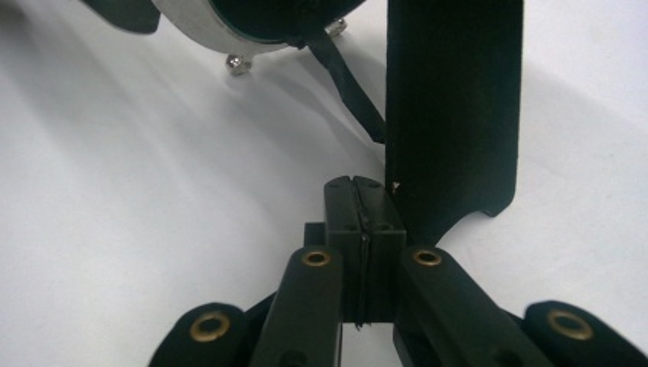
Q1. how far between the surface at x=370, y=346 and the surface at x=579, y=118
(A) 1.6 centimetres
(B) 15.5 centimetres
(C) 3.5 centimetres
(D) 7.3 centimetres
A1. B

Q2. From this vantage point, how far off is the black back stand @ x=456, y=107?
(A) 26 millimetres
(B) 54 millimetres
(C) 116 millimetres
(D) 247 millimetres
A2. C

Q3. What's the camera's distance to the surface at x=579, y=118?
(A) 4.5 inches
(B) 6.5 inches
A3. B

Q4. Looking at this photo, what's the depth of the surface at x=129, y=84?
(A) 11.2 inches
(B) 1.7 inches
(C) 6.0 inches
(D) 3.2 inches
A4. C

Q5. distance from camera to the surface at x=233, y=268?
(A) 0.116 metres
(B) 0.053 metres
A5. A

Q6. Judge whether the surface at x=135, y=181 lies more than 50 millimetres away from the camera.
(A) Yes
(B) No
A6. A

